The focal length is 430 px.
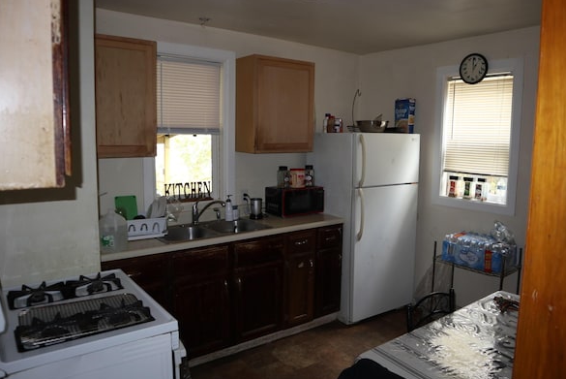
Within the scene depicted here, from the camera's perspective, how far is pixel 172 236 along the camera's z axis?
3.31m

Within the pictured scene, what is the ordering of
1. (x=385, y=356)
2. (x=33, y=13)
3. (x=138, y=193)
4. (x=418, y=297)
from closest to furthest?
(x=33, y=13) < (x=385, y=356) < (x=138, y=193) < (x=418, y=297)

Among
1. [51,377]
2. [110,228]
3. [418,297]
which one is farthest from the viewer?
[418,297]

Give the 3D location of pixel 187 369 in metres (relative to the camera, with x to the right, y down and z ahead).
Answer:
(-0.39, 0.74, 1.77)

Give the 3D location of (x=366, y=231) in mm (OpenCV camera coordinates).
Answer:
(725, 362, 3709)

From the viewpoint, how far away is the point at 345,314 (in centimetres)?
377

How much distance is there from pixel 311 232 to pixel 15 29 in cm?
308

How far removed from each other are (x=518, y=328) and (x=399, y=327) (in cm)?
314

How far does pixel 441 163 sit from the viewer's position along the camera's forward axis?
3.93 m

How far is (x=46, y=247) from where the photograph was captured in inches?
78.0

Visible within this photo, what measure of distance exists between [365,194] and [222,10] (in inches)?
72.4

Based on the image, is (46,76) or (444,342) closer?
(46,76)

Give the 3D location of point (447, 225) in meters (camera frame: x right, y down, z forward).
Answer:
(1.52, 0.33, 3.93)

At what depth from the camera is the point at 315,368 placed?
309cm

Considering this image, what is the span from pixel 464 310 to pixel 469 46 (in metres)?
2.41

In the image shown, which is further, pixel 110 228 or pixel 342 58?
pixel 342 58

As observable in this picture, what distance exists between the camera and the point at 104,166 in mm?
3122

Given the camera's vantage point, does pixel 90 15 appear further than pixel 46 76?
Yes

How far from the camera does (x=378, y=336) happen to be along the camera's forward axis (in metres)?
3.56

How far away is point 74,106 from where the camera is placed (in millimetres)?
1986

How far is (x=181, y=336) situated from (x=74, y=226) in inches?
49.3

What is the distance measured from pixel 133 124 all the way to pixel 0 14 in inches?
93.8

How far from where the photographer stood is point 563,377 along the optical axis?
725 millimetres
